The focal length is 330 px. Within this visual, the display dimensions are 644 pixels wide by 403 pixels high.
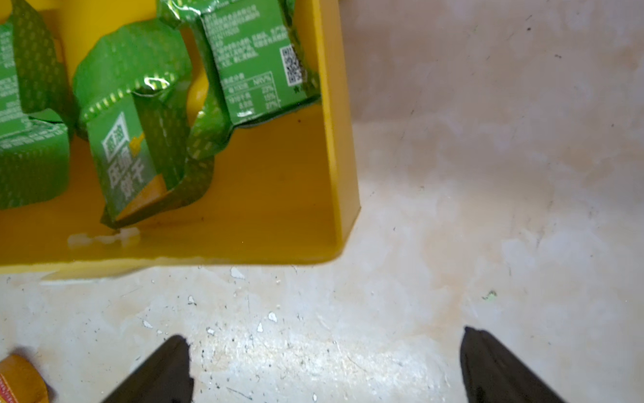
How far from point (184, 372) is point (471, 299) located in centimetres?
16.6

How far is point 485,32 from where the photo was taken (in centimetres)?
18.6

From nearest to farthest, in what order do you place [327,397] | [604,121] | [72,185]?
1. [72,185]
2. [604,121]
3. [327,397]

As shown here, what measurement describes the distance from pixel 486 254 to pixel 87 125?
215 millimetres

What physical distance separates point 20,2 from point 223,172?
0.11 meters

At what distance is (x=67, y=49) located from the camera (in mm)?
151

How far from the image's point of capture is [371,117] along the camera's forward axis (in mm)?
204

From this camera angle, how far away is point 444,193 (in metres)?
0.20

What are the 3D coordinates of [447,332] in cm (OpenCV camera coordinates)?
(7.6, 7.2, 20.4)

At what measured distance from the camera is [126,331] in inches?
9.89

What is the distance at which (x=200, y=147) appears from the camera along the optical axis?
0.435 feet

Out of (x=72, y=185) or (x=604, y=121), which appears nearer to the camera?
(x=72, y=185)

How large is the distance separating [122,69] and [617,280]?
10.53 inches

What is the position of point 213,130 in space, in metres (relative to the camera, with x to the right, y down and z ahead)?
(-0.044, -0.027, 0.130)

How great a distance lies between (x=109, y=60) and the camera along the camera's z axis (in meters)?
0.13

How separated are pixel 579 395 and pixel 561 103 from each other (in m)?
0.15

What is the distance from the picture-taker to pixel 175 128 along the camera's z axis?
0.455 ft

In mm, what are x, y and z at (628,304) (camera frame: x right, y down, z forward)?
(169, 52, 183)

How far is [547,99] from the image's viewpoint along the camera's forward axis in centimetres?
18.2

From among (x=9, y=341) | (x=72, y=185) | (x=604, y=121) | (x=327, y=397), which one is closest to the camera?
(x=72, y=185)

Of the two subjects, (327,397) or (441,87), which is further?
(327,397)

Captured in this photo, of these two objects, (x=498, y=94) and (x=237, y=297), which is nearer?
(x=498, y=94)

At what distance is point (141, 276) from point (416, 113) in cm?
22.1
